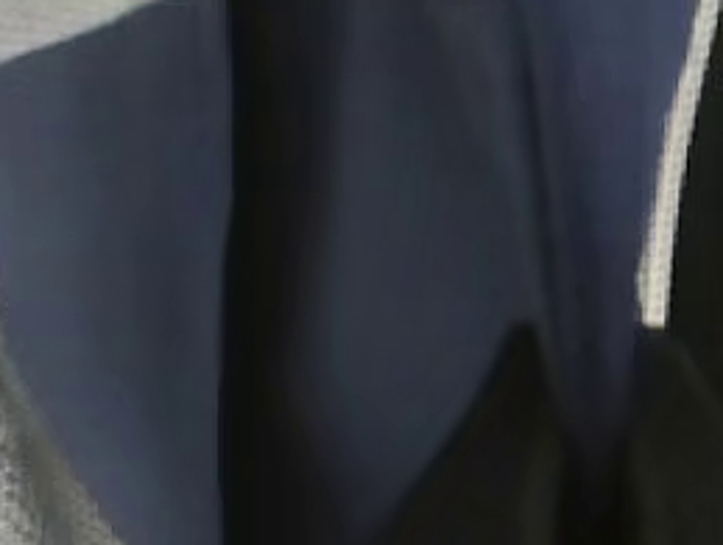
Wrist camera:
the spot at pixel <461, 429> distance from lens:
3.9 inches
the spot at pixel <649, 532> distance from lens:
3.4 inches
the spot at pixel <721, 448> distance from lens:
3.7 inches
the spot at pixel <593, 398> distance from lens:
4.0 inches
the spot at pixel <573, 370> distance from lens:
4.2 inches
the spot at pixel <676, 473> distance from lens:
3.6 inches
